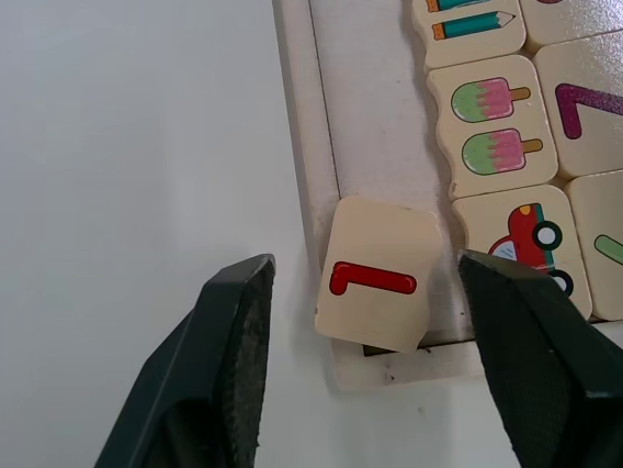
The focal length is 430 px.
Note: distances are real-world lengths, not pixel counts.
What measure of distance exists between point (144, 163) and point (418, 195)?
0.272 feet

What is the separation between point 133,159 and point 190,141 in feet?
0.063

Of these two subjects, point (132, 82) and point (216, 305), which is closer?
point (216, 305)

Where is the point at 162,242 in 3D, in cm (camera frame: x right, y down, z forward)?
(-4.4, 0.2, 13.0)

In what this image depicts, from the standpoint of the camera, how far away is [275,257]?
123mm

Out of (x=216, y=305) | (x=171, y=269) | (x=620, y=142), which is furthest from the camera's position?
(x=171, y=269)

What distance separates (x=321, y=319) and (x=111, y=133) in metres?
0.088

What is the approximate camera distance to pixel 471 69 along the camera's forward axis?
114 millimetres

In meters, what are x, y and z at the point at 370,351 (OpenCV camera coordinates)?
(0.016, 0.031, 0.115)

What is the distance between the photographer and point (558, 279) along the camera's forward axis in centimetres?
10.6

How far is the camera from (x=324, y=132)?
123 mm

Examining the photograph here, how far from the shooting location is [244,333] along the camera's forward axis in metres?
0.070

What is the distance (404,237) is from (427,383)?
3.9 centimetres

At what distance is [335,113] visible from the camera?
12.3 centimetres

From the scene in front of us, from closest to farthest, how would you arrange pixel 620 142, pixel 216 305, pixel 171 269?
pixel 216 305, pixel 620 142, pixel 171 269

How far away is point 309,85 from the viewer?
0.411 feet

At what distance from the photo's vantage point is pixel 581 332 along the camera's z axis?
0.203 ft

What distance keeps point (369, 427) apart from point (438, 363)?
0.026 metres

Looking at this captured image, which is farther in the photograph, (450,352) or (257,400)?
(450,352)

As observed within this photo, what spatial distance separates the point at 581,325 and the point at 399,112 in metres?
0.075

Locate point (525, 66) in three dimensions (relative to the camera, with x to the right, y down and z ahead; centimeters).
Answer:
(5.7, -4.5, 11.2)

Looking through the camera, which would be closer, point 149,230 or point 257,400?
point 257,400

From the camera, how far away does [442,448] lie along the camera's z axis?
0.368 ft
